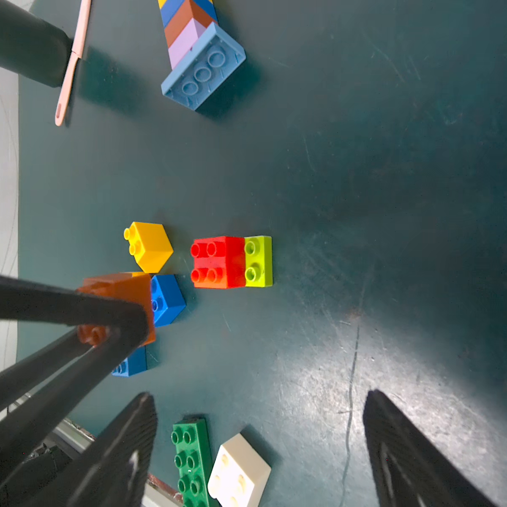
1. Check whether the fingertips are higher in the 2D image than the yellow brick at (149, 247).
No.
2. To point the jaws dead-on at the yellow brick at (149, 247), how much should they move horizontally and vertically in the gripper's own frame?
Left by 0.091 m; down by 0.022 m.
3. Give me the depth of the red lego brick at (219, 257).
0.194 m.
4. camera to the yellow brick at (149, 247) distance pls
0.250 m.
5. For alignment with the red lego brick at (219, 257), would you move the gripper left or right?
Left.
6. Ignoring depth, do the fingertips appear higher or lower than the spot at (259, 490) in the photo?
Higher.
